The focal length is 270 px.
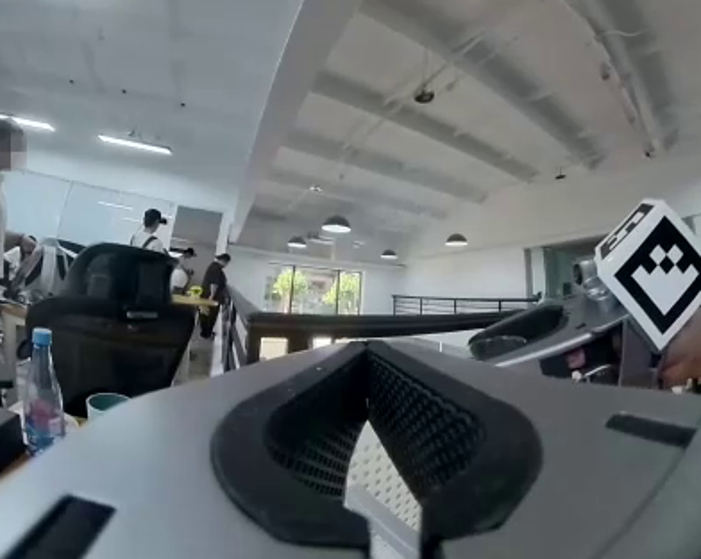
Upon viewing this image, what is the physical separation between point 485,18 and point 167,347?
3.304 metres

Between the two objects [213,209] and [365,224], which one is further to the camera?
[365,224]

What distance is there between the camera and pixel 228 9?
5.646 feet

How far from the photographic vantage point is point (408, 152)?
4566 millimetres

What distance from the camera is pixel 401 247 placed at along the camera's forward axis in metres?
7.053

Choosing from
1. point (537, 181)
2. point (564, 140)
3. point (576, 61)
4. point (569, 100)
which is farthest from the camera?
point (537, 181)

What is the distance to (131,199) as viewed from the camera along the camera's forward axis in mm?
4031

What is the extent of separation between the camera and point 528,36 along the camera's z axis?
5.497 ft

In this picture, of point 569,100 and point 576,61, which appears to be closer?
point 576,61

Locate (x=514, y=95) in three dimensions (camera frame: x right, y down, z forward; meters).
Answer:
(2.081, -2.222, 2.522)

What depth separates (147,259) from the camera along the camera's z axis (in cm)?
64.6

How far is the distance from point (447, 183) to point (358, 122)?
9.137 feet

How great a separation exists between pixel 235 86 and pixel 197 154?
81.58 inches

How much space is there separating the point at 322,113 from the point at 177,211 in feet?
10.538

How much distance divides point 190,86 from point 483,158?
16.473 ft

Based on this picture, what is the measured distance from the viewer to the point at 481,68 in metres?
2.251

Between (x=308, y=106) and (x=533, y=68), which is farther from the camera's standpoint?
(x=308, y=106)

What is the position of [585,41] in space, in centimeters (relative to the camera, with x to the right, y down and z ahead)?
(239.2, -222.7, 145.3)

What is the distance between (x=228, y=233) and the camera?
4.988m

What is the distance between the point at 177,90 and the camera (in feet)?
9.735

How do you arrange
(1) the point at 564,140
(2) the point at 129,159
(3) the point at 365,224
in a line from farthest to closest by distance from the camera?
1. (3) the point at 365,224
2. (2) the point at 129,159
3. (1) the point at 564,140

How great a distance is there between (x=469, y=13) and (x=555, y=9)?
33.08 inches

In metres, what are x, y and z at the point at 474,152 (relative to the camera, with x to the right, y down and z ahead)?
(2.221, -2.179, 4.126)
